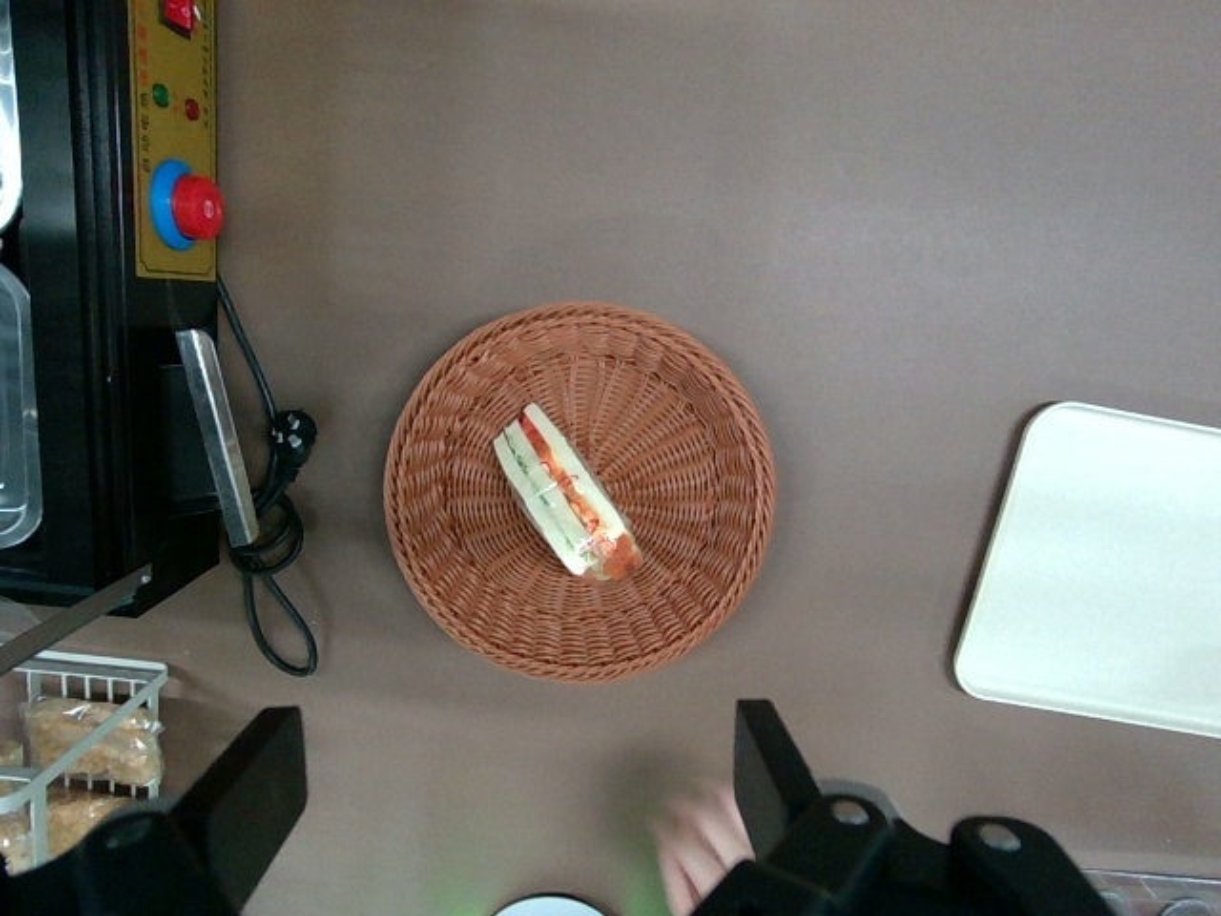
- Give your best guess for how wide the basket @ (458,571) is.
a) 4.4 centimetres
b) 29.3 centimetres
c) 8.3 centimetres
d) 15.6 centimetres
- b
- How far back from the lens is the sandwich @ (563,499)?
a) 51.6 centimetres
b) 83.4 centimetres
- a
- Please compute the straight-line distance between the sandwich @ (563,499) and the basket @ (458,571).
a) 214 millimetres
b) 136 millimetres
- b
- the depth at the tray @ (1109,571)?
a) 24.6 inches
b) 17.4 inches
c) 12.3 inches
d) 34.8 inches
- a
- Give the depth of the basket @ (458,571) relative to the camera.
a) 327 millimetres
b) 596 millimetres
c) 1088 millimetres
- b
